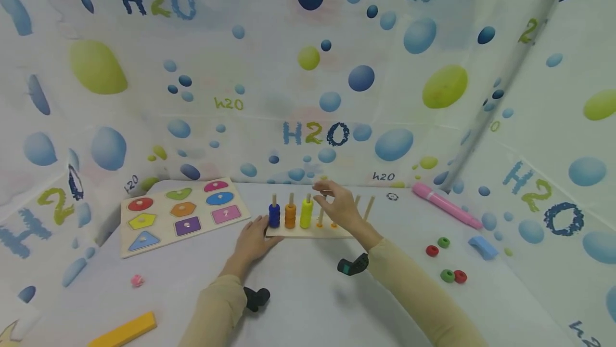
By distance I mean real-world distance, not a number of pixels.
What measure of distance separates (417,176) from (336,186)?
0.459 metres

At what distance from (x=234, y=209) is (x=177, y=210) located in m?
0.150

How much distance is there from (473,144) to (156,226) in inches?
38.08

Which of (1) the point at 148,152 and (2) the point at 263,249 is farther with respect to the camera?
(1) the point at 148,152

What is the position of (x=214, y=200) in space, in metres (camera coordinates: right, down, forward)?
(-0.297, 0.092, 0.680)

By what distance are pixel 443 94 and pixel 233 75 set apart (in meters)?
0.563

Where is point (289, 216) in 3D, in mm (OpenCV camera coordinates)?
(-67, 127, 598)

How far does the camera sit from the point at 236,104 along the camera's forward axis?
62.7 centimetres

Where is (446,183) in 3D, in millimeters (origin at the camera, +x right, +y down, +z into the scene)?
(489, 44, 852)

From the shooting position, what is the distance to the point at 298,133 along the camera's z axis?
67.9cm

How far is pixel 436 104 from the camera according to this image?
65.6 centimetres

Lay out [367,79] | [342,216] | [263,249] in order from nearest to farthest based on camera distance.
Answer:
1. [342,216]
2. [263,249]
3. [367,79]

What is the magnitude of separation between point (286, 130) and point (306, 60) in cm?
20.4

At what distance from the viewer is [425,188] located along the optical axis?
796 millimetres

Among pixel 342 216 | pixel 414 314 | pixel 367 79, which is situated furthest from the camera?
pixel 367 79

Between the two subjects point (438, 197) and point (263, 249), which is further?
point (438, 197)

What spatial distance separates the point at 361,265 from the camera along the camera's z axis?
0.426m

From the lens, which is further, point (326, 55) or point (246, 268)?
point (326, 55)

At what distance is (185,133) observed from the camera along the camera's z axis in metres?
0.659

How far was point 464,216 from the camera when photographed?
2.350 ft

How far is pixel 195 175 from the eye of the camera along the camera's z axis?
0.759m

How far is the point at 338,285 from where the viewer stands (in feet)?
1.672

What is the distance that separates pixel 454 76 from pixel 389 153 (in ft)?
0.931
